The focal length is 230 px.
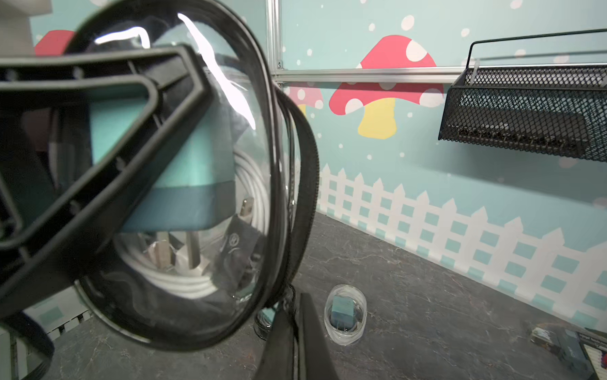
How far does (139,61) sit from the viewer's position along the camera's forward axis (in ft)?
0.193

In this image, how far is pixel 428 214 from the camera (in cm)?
63.0

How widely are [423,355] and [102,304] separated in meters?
0.503

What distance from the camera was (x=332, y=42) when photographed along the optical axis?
2.106 feet

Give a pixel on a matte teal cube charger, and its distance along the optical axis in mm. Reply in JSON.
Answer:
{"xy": [197, 156], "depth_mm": 66}

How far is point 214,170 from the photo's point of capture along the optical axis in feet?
0.225

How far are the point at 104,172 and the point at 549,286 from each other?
766 mm

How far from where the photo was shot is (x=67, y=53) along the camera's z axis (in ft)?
0.221

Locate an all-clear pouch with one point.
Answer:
(345, 314)

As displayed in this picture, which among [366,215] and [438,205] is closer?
[438,205]

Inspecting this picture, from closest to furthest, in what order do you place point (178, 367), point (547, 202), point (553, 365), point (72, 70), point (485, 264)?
point (72, 70)
point (178, 367)
point (553, 365)
point (547, 202)
point (485, 264)

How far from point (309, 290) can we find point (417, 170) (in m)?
0.394

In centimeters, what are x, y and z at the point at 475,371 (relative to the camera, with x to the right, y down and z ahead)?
(28.4, 28.0, 40.1)

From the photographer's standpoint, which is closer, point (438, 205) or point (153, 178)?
point (153, 178)

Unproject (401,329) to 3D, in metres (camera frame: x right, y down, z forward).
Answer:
(0.189, 0.252, 0.460)

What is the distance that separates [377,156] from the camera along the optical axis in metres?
0.669

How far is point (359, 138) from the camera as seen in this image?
0.685 meters

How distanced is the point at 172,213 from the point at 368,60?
25.88 inches

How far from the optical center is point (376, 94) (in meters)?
0.616

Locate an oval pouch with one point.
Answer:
[253, 185]
